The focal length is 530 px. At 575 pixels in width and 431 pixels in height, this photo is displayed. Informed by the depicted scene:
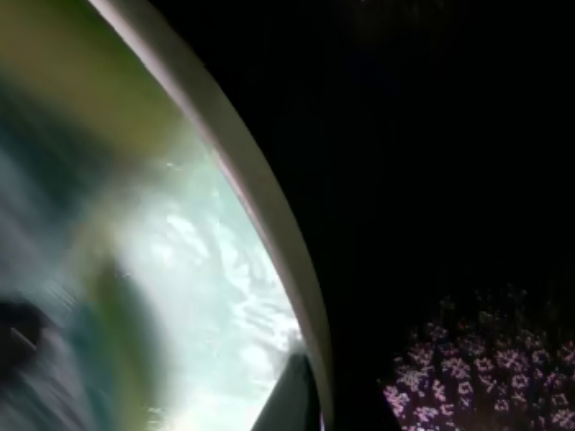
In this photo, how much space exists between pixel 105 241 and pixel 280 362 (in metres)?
0.040

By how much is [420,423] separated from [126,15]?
0.275 feet

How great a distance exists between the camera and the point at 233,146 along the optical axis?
8.0cm

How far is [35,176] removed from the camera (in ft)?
0.331

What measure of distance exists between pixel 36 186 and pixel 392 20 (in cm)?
7.3

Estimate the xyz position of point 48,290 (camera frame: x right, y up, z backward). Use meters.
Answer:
(-0.049, -0.016, -0.114)

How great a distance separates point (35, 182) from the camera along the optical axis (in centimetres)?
10.2

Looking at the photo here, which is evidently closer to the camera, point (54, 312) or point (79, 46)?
point (79, 46)

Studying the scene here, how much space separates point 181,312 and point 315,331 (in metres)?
0.032

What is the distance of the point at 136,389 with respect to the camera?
0.118 m

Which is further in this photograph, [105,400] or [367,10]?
[105,400]

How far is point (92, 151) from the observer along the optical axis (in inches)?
3.68

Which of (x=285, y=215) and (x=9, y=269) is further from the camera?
(x=9, y=269)

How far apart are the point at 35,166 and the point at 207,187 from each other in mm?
36

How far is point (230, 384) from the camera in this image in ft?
0.345

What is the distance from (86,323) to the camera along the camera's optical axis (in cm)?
11.4

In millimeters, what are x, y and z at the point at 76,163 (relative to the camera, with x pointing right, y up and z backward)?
(-37, 9, -96)

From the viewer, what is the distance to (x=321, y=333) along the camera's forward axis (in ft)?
0.274

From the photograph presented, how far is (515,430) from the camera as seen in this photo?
90 millimetres

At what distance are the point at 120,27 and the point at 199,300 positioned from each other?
4.9 centimetres

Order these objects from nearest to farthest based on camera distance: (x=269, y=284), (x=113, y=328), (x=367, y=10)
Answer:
(x=367, y=10) < (x=269, y=284) < (x=113, y=328)

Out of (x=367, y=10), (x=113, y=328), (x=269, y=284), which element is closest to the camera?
(x=367, y=10)

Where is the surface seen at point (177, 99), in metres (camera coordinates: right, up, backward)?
(-0.016, 0.017, -0.079)
